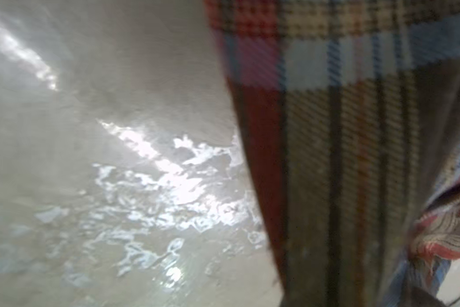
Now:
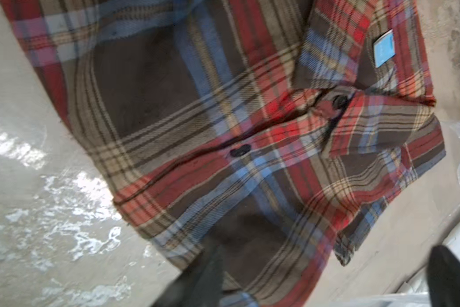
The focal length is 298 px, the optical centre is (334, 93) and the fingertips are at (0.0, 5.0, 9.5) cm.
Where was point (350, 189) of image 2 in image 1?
[434, 242]
